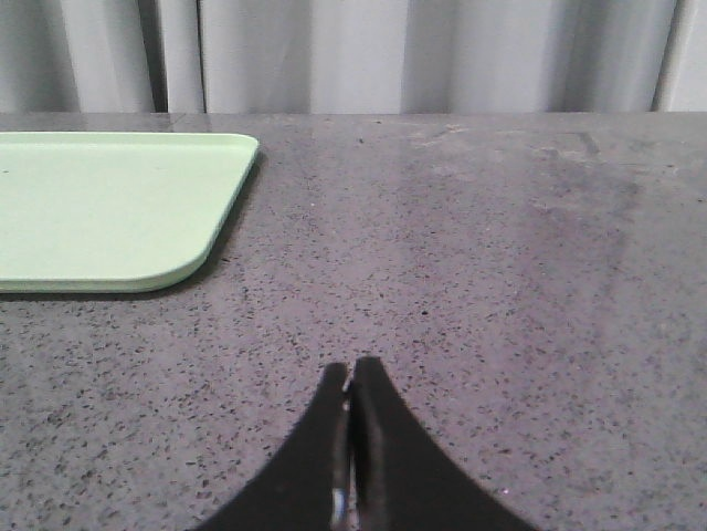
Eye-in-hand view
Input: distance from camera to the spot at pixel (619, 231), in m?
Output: 0.356
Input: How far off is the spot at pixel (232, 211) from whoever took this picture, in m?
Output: 0.387
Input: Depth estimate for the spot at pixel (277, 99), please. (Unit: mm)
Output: 653
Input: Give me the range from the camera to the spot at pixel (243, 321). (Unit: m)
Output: 0.268
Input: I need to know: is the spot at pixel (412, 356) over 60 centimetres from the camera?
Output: No
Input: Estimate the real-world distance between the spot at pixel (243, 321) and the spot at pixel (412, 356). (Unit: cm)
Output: 8.5
